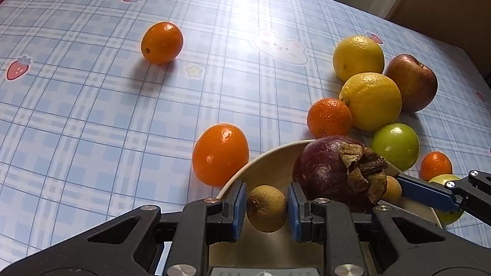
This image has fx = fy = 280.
Operator: Sweeping across the picture rightward, which of the red apple or the orange near (x=221, y=152) gets touched first?
Robot: the orange
Operator: Which way should the red apple be pushed to move it toward the middle of the photo, left or right?
Robot: left
Operator: A robot ignoring depth compares the image sizes of the red apple and the orange near (x=221, y=152). Would it underestimate or overestimate the true size of the red apple relative to the orange near (x=221, y=152)?
Robot: underestimate
Operator: If two balls were rolled at equal speed straight from the camera, one to the orange near (x=221, y=152) and one to the red apple, which object would be hit later, the orange near (x=221, y=152) or the red apple?
Robot: the red apple
